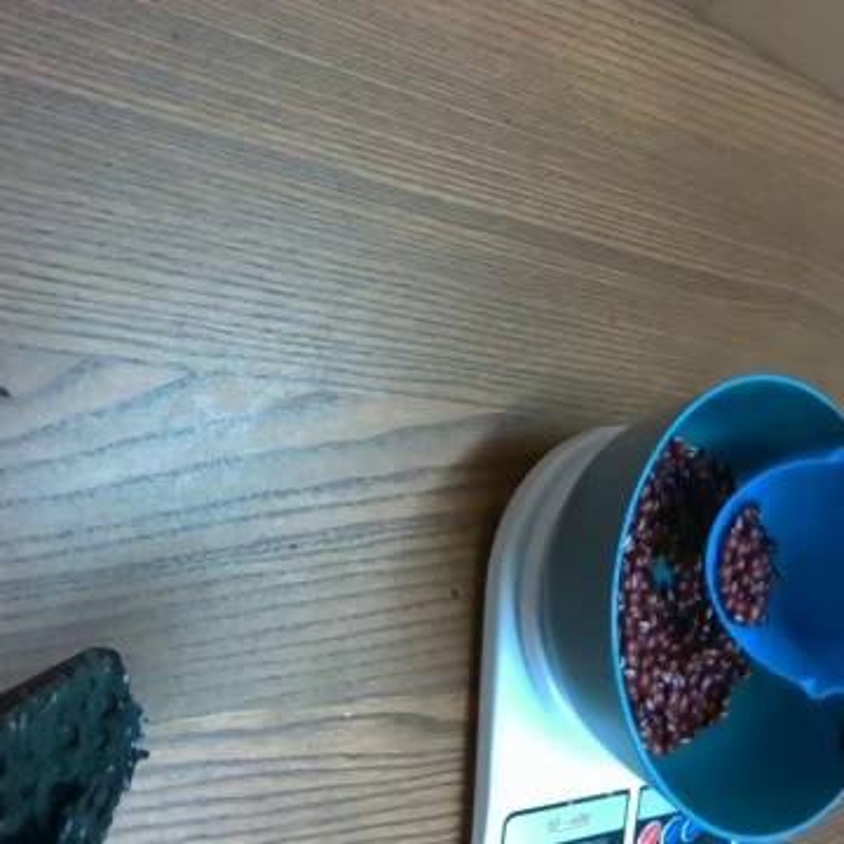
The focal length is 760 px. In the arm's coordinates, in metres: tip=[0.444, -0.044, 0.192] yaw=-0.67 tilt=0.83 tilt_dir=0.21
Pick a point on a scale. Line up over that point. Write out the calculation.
Scale: pixel (561, 795)
Where the gripper would land: (170, 591)
Error right in the picture ~ 0.154 m
Error up in the picture ~ -0.086 m
Picture right, in the arm's axes = (cos(yaw), sin(yaw)) = (cos(-0.67), sin(-0.67)) = (0.784, -0.621)
Picture up, in the arm's axes = (-sin(yaw), cos(yaw)) = (0.621, 0.784)
Move = error right * picture right + error up * picture up = 0.154 * (0.784, -0.621) + (-0.086) * (0.621, 0.784) = (0.067, -0.163) m
Goal = tip + move = (0.444, -0.044) + (0.067, -0.163) = (0.511, -0.207) m
Distance to move = sqrt(0.067**2 + (-0.163)**2) = 0.176 m
Lined up already (within 0.02 m)? 0.176 >= 0.02, so no
